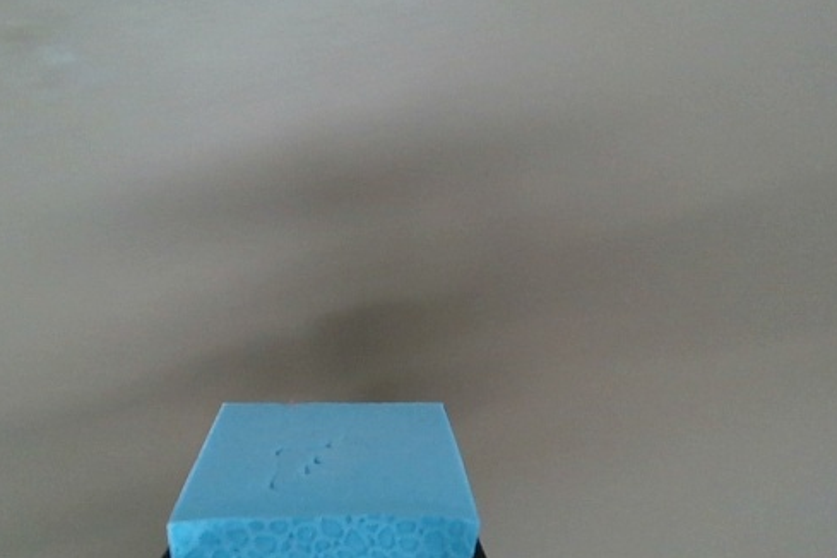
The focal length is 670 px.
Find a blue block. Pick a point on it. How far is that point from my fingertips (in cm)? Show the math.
Where the fingertips would meet: at (330, 549), depth: about 16.4 cm
Blue block: at (322, 526), depth: about 13.3 cm
Ahead = object depth - fingertip depth = 13.3 - 16.4 = -3.1 cm
Right of the fingertips: about 0.0 cm
Down from the fingertips: about -1.6 cm
Total distance = sqrt(ahead^2 + right^2 + down^2) = sqrt((-3.1)^2 + 0.0^2 + (-1.6)^2) = 3.5 cm
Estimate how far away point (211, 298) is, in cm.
30.1
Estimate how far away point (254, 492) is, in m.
0.142
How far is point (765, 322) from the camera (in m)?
0.325
